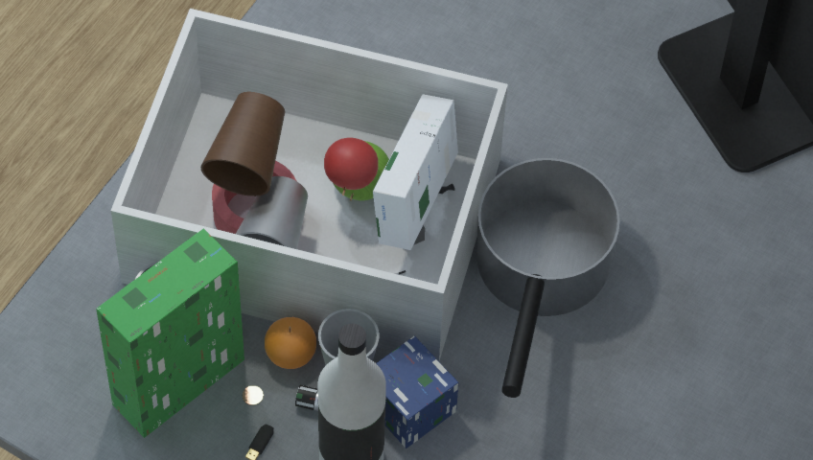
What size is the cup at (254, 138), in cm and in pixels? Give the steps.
Physical span ≈ 12.3 cm
Edges: (229, 190), (274, 100)
Apparent span = √((274 - 229)² + (190 - 100)²) = 101 px
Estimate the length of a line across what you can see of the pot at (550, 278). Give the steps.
Physical span ≈ 15.1 cm
Edges: (481, 276), (606, 280)
Apparent span = √((606 - 481)² + (280 - 276)²) = 125 px
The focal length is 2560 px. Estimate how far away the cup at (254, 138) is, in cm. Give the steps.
Depth = focal length × physical span / apparent span = 2560 × 12.3 / 101 = 311.8 cm
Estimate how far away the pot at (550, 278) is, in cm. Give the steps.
Depth = focal length × physical span / apparent span = 2560 × 15.1 / 125 = 309.2 cm
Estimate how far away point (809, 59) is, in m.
3.074
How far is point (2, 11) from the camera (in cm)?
439.6
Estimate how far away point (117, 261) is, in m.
3.135
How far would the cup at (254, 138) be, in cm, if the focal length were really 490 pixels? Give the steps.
Depth = focal length × physical span / apparent span = 490 × 12.3 / 101 = 59.7 cm
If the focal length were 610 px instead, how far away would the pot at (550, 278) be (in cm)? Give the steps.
Depth = focal length × physical span / apparent span = 610 × 15.1 / 125 = 73.7 cm
